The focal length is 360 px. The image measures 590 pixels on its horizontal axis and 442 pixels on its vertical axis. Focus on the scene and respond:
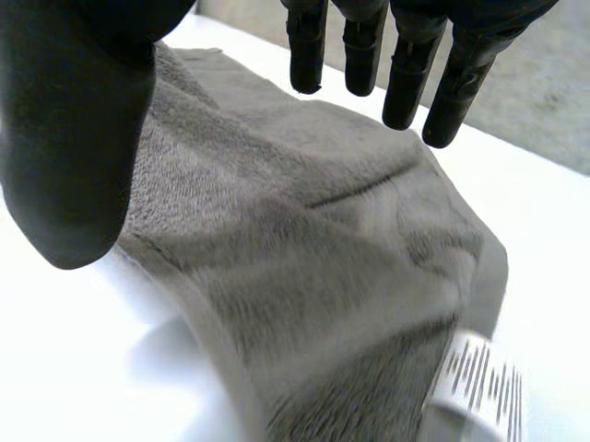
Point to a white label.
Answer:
[475, 386]

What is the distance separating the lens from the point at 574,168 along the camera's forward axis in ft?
1.707

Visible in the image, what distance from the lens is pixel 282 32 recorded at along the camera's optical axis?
759 millimetres

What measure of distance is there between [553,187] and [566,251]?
0.457 feet

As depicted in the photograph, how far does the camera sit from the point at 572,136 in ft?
1.680

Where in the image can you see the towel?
[303,259]

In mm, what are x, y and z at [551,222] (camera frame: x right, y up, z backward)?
(290, -5, -402)

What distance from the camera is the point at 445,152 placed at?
1.598ft

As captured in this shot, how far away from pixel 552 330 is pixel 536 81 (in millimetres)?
394

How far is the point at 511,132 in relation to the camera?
557 mm

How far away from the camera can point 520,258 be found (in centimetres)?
34.7

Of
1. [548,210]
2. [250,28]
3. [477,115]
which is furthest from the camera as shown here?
[250,28]

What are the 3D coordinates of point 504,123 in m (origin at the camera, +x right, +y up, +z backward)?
(0.331, 0.146, -0.560)

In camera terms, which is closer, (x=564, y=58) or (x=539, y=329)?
(x=539, y=329)

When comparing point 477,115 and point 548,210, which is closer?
point 548,210

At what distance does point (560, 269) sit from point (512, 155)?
237 millimetres

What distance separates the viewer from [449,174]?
1.447ft

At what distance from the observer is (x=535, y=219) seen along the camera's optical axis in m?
0.401

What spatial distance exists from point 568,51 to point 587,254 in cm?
29.7
